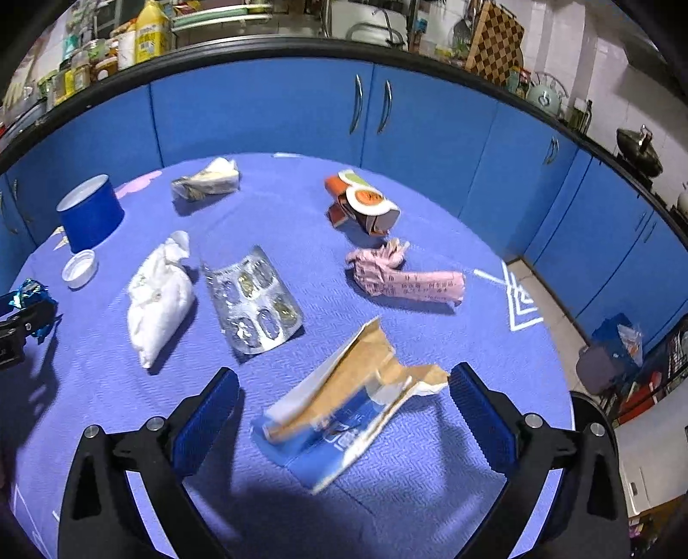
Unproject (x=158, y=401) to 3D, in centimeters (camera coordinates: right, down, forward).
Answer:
(-9.9, 5.8, 10.6)

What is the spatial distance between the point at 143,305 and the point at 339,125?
430mm

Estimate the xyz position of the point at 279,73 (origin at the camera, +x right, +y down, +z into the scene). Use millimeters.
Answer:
(-99, -337, 294)

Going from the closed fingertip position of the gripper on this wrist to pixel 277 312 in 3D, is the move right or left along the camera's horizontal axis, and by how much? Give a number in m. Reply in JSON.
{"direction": "left", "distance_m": 0.038}

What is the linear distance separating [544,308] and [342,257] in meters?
1.279

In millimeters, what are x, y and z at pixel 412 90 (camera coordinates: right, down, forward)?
(132, -389, 386)

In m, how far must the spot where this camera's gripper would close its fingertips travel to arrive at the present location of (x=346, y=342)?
0.019

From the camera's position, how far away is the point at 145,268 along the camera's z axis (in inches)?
5.16

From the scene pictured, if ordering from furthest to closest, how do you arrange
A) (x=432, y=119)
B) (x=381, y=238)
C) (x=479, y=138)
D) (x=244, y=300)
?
(x=479, y=138)
(x=432, y=119)
(x=381, y=238)
(x=244, y=300)

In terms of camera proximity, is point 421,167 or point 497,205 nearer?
point 421,167

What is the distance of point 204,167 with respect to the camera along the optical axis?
0.285 metres

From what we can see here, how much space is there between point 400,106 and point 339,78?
0.139 m

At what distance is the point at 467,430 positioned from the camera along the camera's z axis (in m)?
0.116

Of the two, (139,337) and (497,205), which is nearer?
(139,337)

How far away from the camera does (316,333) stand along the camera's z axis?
148mm

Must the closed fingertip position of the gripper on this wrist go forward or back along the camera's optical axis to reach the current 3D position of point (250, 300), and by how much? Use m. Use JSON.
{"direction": "forward", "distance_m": 0.021}

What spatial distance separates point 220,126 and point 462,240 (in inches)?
15.22

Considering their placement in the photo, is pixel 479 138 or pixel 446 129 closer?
pixel 446 129

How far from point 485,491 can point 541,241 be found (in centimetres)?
139.2

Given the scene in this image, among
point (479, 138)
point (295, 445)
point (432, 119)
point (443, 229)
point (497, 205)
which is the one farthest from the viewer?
point (497, 205)

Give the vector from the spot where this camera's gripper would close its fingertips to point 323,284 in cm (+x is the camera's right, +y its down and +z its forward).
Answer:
(-1.5, -4.2, 4.4)

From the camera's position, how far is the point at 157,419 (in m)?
0.063

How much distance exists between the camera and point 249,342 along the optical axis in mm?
133

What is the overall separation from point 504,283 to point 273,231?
198 millimetres

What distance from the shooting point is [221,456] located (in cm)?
9.6

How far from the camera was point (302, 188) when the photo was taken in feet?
0.838

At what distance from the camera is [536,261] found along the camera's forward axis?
1116 millimetres
